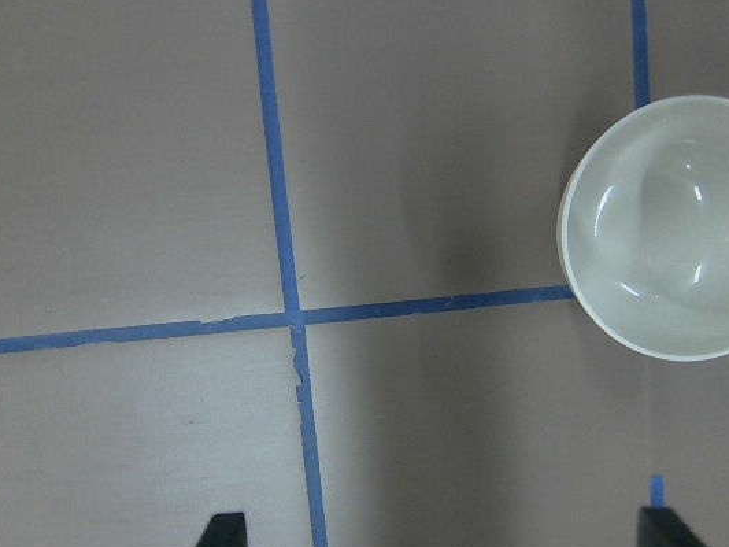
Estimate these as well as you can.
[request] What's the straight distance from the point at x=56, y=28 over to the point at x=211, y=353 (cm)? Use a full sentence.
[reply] The segment joining the point at x=56, y=28 and the point at x=211, y=353 has a length of 23.0 centimeters.
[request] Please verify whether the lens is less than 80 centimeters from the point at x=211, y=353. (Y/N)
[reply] Y
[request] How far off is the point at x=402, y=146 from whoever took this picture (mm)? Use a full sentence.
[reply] From where the picture was taken, the point at x=402, y=146 is about 421 millimeters away.
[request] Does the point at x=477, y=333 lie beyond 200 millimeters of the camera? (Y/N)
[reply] Y
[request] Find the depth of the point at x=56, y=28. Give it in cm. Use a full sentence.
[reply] In camera coordinates, the point at x=56, y=28 has a depth of 41.7 centimeters.
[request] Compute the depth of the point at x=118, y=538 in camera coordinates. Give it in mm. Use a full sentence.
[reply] Seen from the camera, the point at x=118, y=538 lies at a depth of 444 millimeters.
